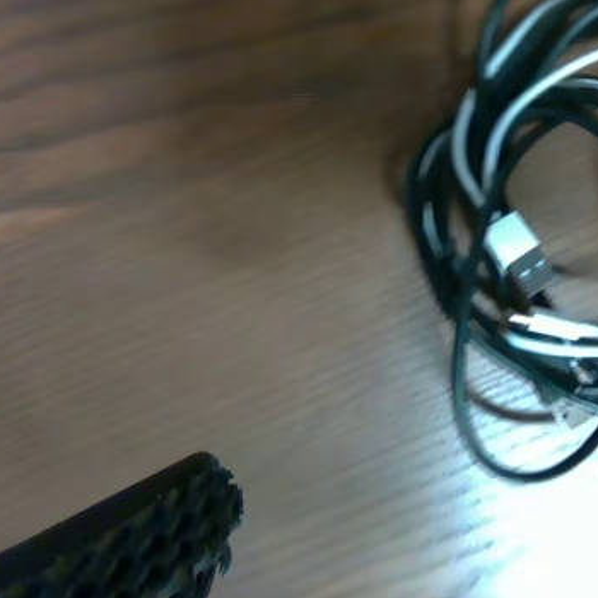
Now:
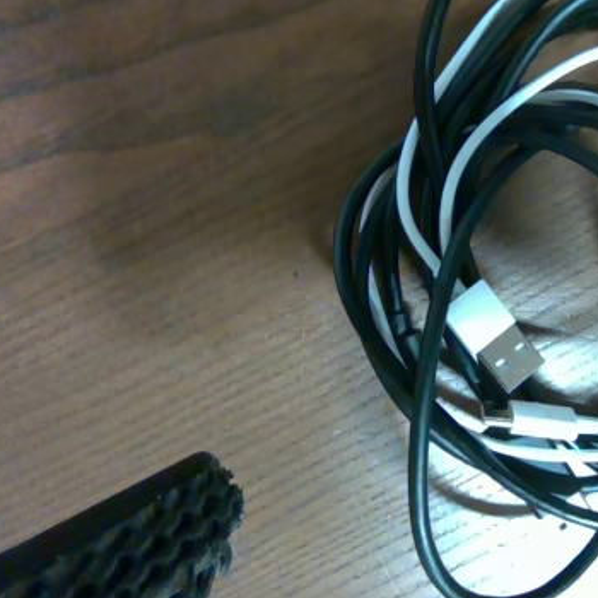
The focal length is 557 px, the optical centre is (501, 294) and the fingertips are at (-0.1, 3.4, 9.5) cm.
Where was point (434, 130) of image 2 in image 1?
[485, 100]
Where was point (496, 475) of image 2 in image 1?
[519, 364]
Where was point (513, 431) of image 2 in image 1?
[531, 328]
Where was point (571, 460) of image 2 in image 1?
[576, 357]
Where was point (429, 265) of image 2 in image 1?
[474, 200]
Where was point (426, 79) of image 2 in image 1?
[482, 62]
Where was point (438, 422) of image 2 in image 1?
[473, 323]
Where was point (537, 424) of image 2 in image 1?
[551, 323]
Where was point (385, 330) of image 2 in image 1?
[437, 251]
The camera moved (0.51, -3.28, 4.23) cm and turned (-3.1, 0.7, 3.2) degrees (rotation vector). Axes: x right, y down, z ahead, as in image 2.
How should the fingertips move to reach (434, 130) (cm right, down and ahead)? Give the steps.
Same point in image 1: (485, 100)
Lens distortion: small
With the camera's turn undone = (485, 100) rotated by (3.1, -0.7, -3.2) degrees = (466, 67)
Disparity in y = 67 - 130 = -63 px
Pixels from centre = 67 - 294 = -227 px
Depth = (focal length * move down - pixels from centre * move ahead) / disparity = (557 * (-3.28) - (-227) * 4.23) / (-63) = (-1826.96 - (-960.21)) / (-63) = -866.75 / (-63) = 13.8 cm
Right of the camera = (x - centre x) * depth / focal length = (434 - 501) * 13.8 / 557 = -1.7 cm
Down from the camera = (y - centre y) * depth / focal length = (130 - 294) * 13.8 / 557 = -4.1 cm
Offset = (right, down, depth) - fingertips = (-1.7, -4.1, 13.8) - (-0.1, 3.4, 9.5) = (-1.6, -7.5, 4.3) cm
Would the fingertips close on that exact spot? no
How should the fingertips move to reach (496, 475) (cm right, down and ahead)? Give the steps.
Same point in image 1: (519, 364)
Lens distortion: small
With the camera's turn undone = (519, 364) rotated by (3.1, -0.7, -3.2) degrees = (515, 333)
Disparity in y = 333 - 475 = -142 px
Pixels from centre = 333 - 294 = 39 px
Depth = (focal length * move down - pixels from centre * move ahead) / disparity = (557 * (-3.28) - 39 * 4.23) / (-142) = (-1826.96 - 164.97) / (-142) = -1991.93 / (-142) = 14.0 cm
Right of the camera = (x - centre x) * depth / focal length = (496 - 501) * 14.0 / 557 = -0.1 cm
Down from the camera = (y - centre y) * depth / focal length = (475 - 294) * 14.0 / 557 = 4.5 cm
Offset = (right, down, depth) - fingertips = (-0.1, 4.5, 14.0) - (-0.1, 3.4, 9.5) = (0.0, 1.1, 4.5) cm
Would the fingertips close on that exact spot? no
